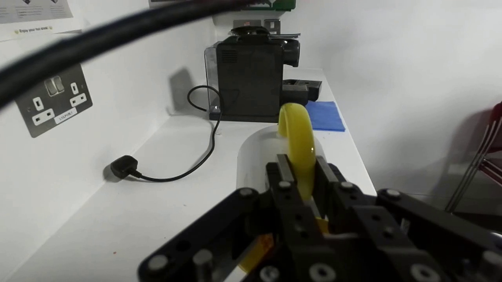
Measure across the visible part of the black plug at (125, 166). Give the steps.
True span ≈ 4.7 cm
Opposite edges: (124, 155), (126, 176)
Span in pixels = √((126 - 124)² + (176 - 155)²) = 21 px
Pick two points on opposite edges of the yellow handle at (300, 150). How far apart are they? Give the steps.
True span ≈ 1.6 cm
Opposite edges: (288, 154), (314, 147)
Span in pixels = √((314 - 288)² + (154 - 147)²) = 27 px
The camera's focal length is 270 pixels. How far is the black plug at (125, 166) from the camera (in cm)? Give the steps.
Depth = focal length · true span / span in pixels = 270 · 4.7 / 21 = 60.4 cm
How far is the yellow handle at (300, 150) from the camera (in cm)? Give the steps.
Depth = focal length · true span / span in pixels = 270 · 1.6 / 27 = 16.0 cm
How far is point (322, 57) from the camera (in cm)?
138.4
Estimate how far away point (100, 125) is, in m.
0.566
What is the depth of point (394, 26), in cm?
126.6
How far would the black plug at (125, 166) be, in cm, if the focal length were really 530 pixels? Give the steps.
Depth = focal length · true span / span in pixels = 530 · 4.7 / 21 = 118.6 cm
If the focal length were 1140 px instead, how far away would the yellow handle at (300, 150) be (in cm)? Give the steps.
Depth = focal length · true span / span in pixels = 1140 · 1.6 / 27 = 67.6 cm
